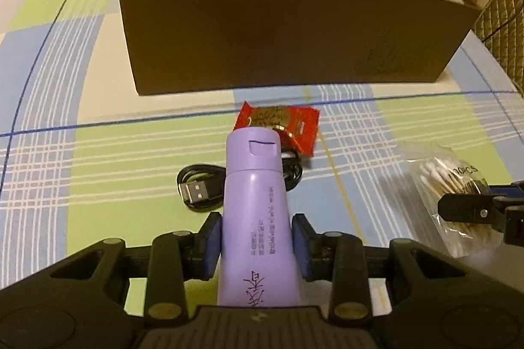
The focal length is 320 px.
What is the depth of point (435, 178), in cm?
19.5
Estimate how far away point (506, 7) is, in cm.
65.3
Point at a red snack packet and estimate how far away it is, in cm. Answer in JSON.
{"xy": [284, 123], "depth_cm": 24.7}
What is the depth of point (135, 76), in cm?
25.7
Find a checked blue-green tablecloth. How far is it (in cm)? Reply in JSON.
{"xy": [53, 149], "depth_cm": 23.6}
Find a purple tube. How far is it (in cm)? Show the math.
Position in the image: (256, 213)
Endpoints: (222, 217), (289, 217)
Span in the image = 289 - 222 = 67 px
True span ≈ 3.0 cm
Depth = focal length · true span / span in the image = 320 · 3.0 / 67 = 14.3 cm
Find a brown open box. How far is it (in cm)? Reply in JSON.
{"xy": [284, 38], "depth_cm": 25.5}
